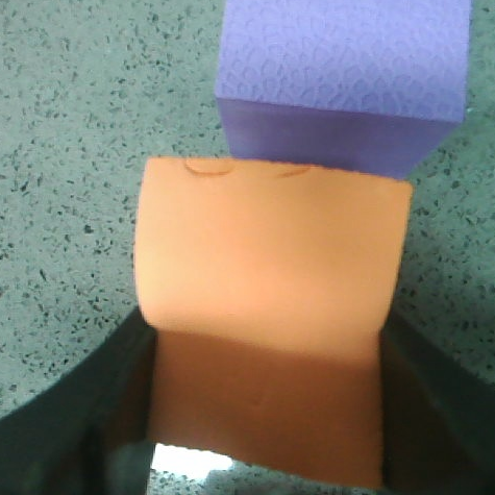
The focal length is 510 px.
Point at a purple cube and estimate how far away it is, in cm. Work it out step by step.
Pixel: (349, 82)
Endpoints: (216, 86), (465, 86)
Apparent size = 465 − 216 = 249 px
Physical size ≈ 6.0 cm
Distance from the camera = focal length × physical size ÷ apparent size = 510 × 6.0 ÷ 249 = 12.3 cm
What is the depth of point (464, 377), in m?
0.084
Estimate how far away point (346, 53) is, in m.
0.126
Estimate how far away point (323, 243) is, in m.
0.101
